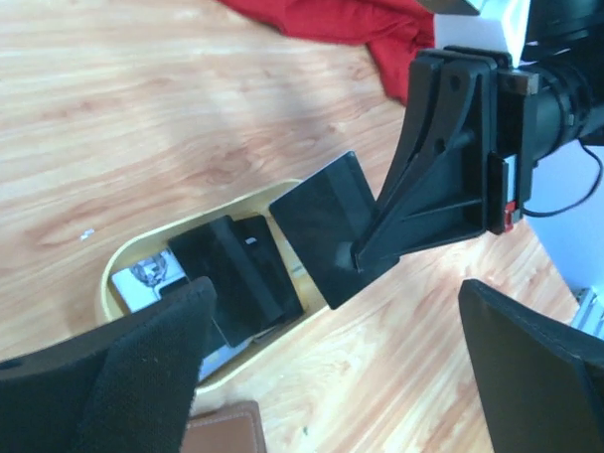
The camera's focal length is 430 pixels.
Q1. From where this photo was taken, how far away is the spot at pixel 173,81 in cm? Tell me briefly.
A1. Looks like 37.4 cm.

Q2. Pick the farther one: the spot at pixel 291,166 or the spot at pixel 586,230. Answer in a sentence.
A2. The spot at pixel 586,230, it's more distant.

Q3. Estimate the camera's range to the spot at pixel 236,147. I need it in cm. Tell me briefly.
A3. Roughly 38.3 cm from the viewpoint.

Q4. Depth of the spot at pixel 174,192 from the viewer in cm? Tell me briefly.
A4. 33.6 cm from the camera.

